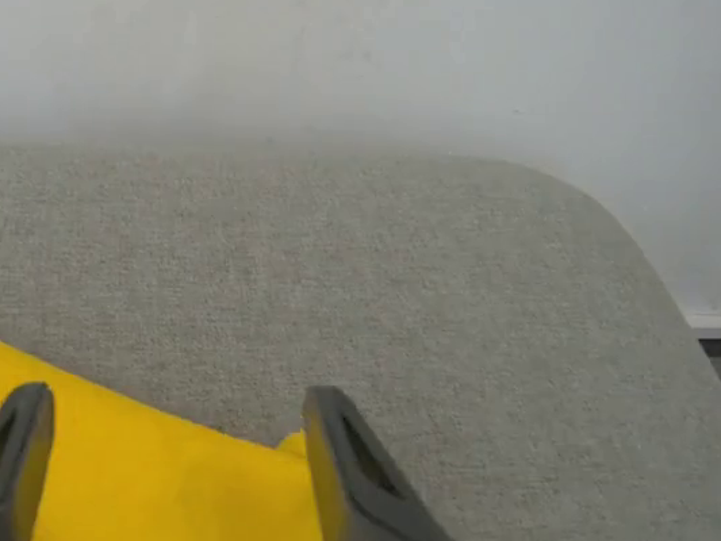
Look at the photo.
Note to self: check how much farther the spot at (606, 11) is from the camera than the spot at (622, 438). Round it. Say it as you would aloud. fifteen centimetres
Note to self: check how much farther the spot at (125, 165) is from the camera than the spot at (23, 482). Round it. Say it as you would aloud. twenty-three centimetres
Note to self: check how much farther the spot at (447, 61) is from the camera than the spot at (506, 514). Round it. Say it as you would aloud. twenty centimetres
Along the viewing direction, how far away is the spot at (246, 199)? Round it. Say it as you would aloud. thirty-two centimetres
